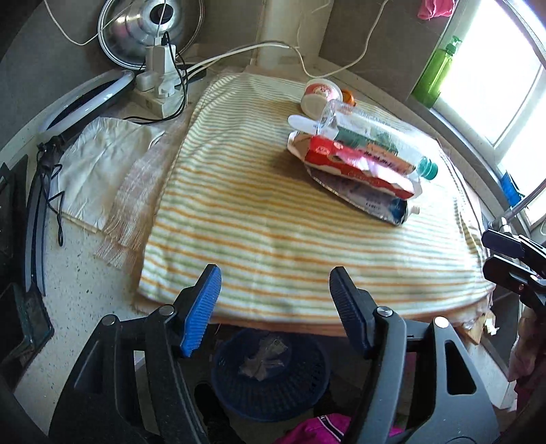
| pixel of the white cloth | [102, 164] |
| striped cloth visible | Yes |
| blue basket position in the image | [273, 372] |
